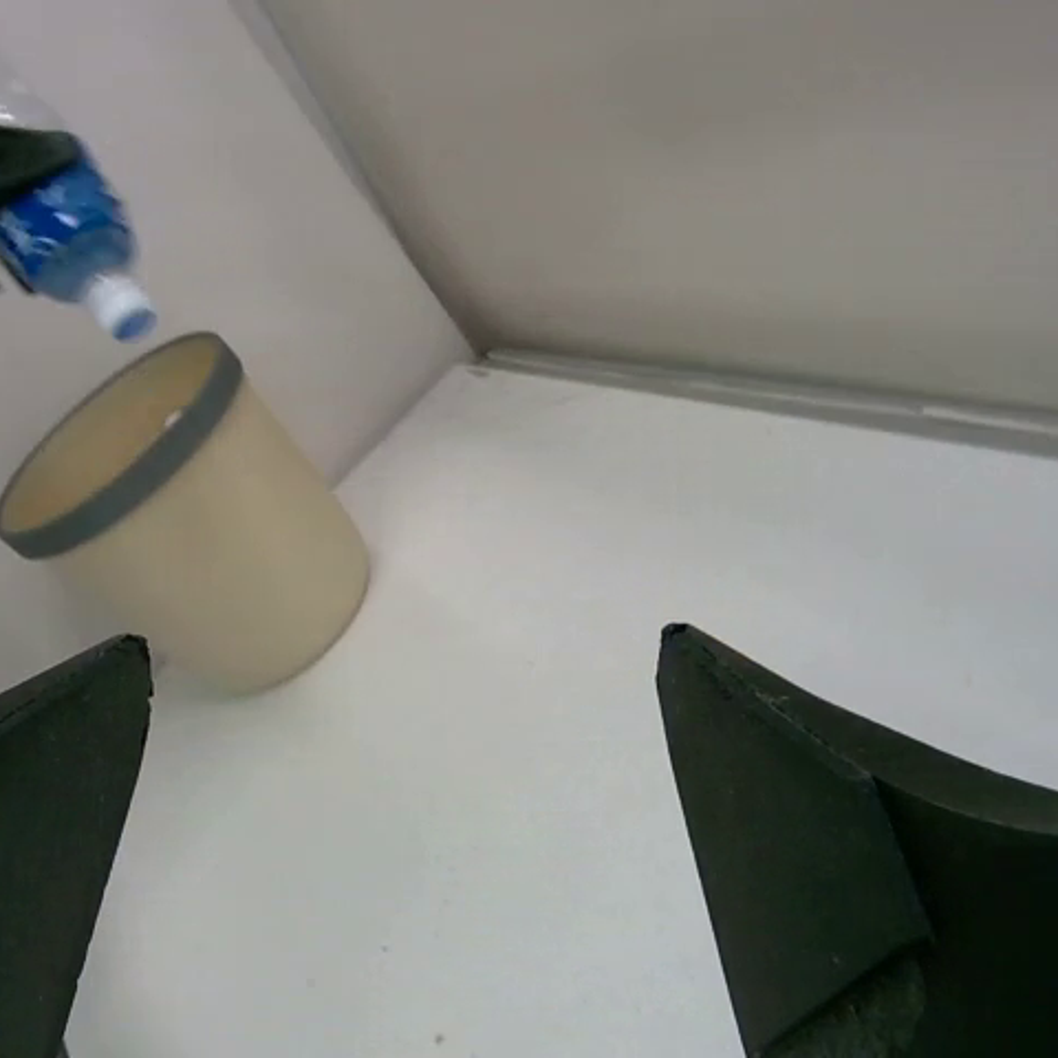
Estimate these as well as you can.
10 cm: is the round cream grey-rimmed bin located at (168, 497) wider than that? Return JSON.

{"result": true}

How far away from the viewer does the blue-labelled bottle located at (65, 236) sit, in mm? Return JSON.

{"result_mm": 473}

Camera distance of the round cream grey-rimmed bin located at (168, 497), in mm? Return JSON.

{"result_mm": 636}

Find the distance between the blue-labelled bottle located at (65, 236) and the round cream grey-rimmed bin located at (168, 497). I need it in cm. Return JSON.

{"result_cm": 21.2}

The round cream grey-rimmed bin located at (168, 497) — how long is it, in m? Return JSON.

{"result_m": 0.322}

